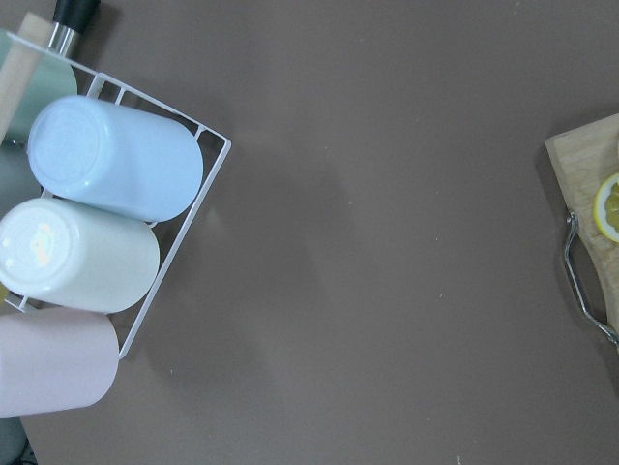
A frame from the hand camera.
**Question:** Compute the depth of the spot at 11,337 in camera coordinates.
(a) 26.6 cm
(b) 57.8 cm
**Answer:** a

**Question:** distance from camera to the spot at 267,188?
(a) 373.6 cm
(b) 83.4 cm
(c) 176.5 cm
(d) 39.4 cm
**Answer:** d

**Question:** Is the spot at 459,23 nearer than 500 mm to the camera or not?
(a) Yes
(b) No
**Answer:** a

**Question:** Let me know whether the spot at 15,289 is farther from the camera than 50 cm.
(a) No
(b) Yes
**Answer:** a

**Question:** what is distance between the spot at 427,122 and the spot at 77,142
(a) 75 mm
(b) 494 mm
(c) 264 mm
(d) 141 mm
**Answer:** c

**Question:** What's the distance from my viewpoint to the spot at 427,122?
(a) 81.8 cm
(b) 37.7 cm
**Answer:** b

